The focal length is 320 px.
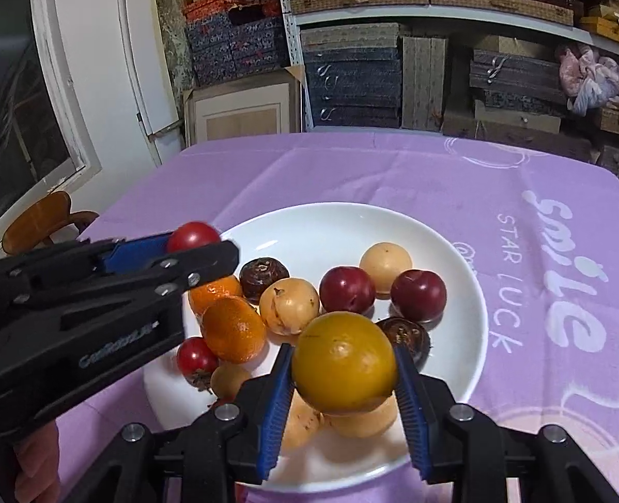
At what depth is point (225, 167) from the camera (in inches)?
21.97

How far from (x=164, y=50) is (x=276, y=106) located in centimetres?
71.1

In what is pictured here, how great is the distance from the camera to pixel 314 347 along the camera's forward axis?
10.4 cm

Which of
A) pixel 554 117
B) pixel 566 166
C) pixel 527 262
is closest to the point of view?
pixel 527 262

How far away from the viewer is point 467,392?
0.147 m

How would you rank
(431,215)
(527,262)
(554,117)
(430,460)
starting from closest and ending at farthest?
(430,460) < (527,262) < (431,215) < (554,117)

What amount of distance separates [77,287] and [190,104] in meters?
1.568

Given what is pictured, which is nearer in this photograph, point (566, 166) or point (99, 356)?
point (99, 356)

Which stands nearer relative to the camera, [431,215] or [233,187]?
[431,215]

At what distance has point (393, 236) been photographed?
0.911ft

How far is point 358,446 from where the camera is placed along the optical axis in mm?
155

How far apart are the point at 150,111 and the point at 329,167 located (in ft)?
4.174

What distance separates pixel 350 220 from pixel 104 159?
1.336m

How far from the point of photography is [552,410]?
0.148 meters

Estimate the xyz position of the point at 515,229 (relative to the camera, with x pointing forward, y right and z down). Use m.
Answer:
(0.296, 0.224, -0.028)

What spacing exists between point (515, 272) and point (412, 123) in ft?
3.553

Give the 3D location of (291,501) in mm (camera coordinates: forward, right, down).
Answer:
(146, -15, 147)

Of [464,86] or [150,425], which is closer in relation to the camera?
[150,425]

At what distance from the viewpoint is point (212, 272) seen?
140 mm

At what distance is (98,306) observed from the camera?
0.254 ft

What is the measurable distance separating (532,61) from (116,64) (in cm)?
167.2

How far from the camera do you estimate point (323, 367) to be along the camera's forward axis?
0.099 metres

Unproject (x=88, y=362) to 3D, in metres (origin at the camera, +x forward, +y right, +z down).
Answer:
(0.065, -0.059, 0.027)
